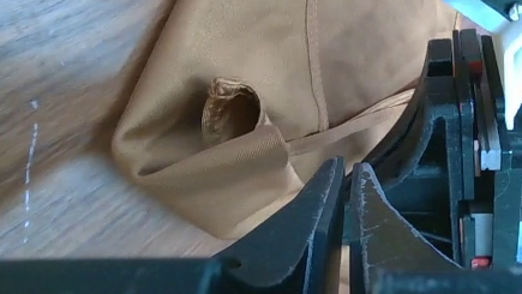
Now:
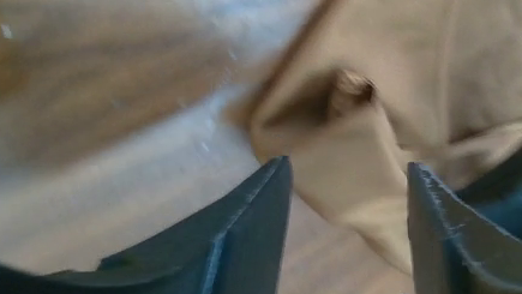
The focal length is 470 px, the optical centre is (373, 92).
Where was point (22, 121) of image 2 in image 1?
out of view
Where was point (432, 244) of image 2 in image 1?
on the gripper
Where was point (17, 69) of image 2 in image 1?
out of view
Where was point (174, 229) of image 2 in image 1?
on the gripper
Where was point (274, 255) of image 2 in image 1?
on the gripper
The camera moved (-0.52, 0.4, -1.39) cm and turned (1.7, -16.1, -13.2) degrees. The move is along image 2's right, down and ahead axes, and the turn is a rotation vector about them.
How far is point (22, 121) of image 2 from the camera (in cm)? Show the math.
Same point in image 1: out of view, so can't triangulate
Depth ≈ 14.1 cm
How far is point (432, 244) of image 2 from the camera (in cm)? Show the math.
Same point in image 1: it moves with the camera, so can't triangulate
Depth ≈ 9.3 cm
